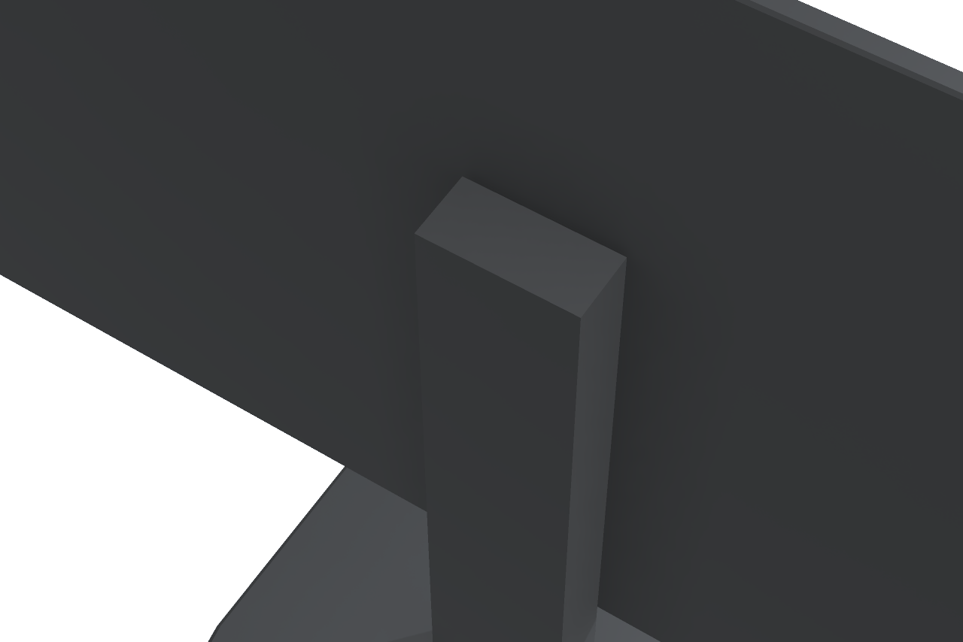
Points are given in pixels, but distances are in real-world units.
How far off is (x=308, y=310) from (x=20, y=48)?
13.0 centimetres

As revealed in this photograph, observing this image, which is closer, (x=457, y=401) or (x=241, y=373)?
(x=457, y=401)

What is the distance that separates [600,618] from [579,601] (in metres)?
0.101

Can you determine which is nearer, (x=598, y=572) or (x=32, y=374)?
(x=598, y=572)

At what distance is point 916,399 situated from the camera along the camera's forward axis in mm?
577

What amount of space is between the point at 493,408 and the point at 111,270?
208 mm

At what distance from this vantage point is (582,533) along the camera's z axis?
0.701 m

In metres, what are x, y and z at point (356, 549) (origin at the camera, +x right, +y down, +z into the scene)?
(-0.050, 0.091, 0.858)

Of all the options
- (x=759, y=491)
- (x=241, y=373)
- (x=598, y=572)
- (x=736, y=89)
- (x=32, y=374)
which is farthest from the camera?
(x=32, y=374)

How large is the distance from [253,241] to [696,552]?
0.180m

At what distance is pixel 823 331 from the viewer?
0.579 meters

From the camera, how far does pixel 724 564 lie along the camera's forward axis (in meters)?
0.698

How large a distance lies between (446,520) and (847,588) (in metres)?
0.141

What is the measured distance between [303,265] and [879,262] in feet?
0.765

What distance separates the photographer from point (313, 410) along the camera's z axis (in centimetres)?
78.8

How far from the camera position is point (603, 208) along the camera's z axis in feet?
1.953

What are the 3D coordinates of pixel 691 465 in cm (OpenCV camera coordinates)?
(6.5, 4.5, 66.6)

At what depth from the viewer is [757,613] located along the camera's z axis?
0.708 meters

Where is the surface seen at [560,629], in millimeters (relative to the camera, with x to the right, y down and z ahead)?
(27, 106, 738)

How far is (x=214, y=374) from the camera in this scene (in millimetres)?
813

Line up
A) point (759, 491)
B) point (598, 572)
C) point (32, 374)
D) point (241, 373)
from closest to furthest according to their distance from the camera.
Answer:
point (759, 491)
point (598, 572)
point (241, 373)
point (32, 374)

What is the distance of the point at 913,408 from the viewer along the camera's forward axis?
0.580 meters

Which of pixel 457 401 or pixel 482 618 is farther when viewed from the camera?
pixel 482 618
